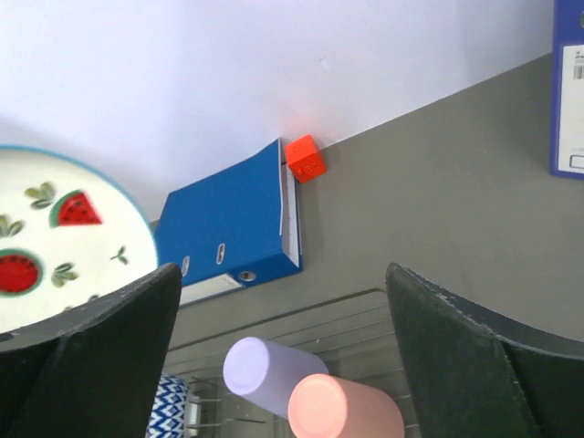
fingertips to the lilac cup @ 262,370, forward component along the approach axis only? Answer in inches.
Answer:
1.6 inches.
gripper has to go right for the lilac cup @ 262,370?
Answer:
Nope.
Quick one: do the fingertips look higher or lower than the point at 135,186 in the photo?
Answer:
Lower.
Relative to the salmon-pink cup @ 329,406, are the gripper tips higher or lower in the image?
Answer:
Higher.
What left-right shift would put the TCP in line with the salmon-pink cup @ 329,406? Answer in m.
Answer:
0.037 metres right.
